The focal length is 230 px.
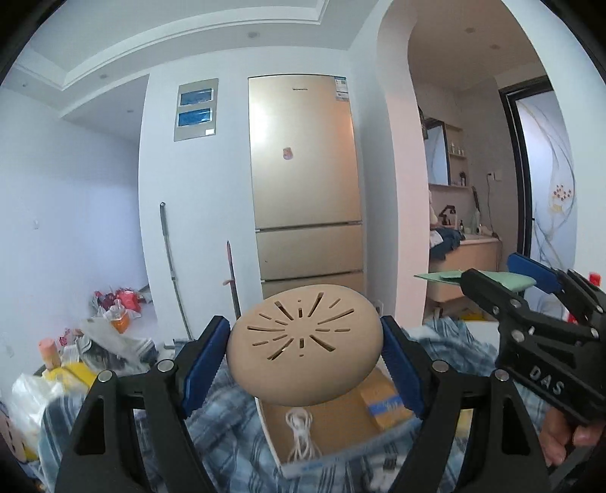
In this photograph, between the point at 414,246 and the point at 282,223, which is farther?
the point at 414,246

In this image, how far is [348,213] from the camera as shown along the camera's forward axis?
3.654 feet

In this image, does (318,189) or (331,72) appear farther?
(331,72)

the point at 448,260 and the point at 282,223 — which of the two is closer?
the point at 282,223

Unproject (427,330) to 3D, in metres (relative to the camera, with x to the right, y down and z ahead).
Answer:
(0.323, 0.191, 0.519)

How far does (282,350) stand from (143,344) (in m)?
0.52

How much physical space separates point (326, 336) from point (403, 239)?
130.6cm

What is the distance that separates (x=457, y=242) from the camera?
4.091ft

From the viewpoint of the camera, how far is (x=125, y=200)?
8.637 ft

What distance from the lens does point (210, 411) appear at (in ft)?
0.91

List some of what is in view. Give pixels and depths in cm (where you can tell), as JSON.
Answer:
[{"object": "white cable", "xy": [300, 435]}, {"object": "cardboard box", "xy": [333, 424], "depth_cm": 27.6}]

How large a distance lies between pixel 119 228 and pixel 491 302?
363.2 centimetres

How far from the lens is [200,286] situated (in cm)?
158.2

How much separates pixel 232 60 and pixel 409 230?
182.2 centimetres

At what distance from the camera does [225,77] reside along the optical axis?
1316mm

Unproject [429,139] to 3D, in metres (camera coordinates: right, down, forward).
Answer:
(1.165, -1.070, 1.723)

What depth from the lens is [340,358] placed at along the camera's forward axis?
8.5 cm

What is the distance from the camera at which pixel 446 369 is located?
0.07 meters
